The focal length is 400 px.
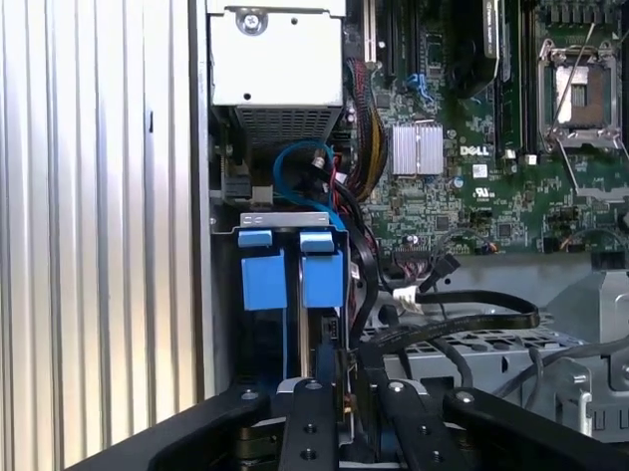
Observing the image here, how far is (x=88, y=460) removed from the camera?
7.9 cm

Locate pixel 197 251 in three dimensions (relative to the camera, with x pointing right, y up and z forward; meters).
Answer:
(-0.053, -0.007, 0.181)

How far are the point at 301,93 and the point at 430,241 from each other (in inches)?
7.93

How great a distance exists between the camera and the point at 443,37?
1.120ft

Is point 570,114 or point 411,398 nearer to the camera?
point 411,398

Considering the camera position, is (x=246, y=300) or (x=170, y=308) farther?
(x=170, y=308)

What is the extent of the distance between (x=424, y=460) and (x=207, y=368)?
0.421 feet

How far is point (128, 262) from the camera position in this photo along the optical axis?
34.2 cm

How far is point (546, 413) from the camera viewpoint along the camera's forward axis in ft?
0.781

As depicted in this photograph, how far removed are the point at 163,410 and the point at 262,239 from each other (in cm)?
24.1

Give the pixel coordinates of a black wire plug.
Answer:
(369,361)

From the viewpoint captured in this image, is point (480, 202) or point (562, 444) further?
point (480, 202)

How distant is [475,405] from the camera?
10.1 cm

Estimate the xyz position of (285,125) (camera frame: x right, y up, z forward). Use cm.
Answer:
(-1.6, 6.1, 21.9)

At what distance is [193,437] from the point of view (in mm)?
89

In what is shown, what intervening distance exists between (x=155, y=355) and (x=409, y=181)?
0.269 meters

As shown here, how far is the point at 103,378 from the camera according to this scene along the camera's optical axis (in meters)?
0.340

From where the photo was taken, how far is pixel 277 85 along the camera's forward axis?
0.187m
